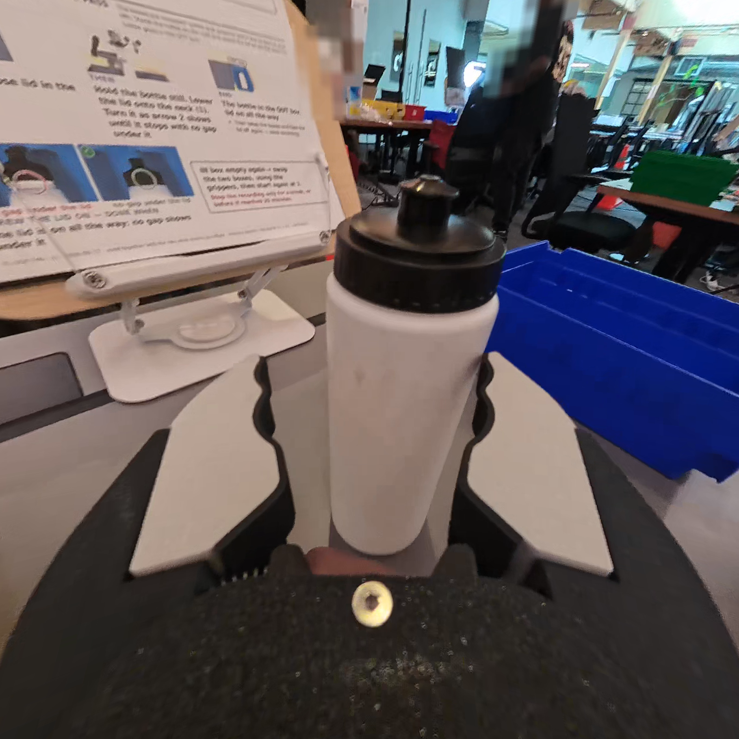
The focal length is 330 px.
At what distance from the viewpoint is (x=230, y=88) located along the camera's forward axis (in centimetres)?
29.0

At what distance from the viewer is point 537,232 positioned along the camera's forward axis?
1876mm

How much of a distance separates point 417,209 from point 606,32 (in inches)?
298.37

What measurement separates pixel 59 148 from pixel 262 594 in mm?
313

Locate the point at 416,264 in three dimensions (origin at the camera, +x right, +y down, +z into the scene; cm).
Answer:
(1.5, -3.2, 10.0)

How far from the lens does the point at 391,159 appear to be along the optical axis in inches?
182.16

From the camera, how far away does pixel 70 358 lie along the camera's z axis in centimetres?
36.4

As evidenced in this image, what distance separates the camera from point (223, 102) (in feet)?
0.940

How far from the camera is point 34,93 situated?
21.8cm

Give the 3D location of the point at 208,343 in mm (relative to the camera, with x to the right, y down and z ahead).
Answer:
(-186, -29, 388)

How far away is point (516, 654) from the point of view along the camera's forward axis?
0.043 m

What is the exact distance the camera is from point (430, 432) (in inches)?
5.59

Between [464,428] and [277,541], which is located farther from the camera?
[464,428]

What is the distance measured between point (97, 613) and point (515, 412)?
9.6 cm

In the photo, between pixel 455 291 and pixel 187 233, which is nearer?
pixel 455 291

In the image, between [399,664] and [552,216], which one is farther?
[552,216]

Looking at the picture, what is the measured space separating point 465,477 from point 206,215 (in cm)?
29.9

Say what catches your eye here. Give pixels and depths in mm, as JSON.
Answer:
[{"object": "capped bottle", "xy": [405, 408], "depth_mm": 130}]
